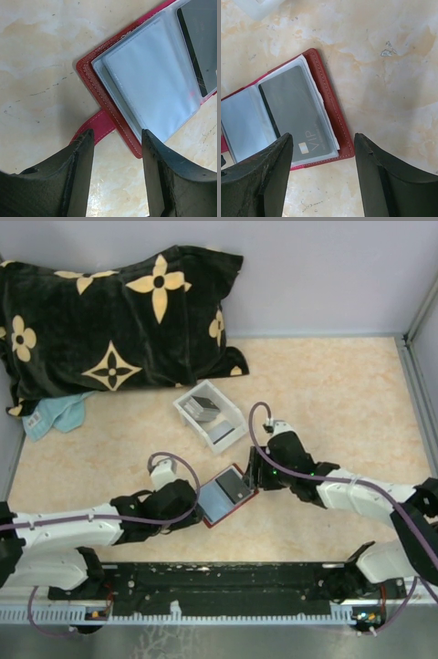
The Euclidean distance from the gripper fingertips to the dark grey card at (212, 43) is 117 mm.
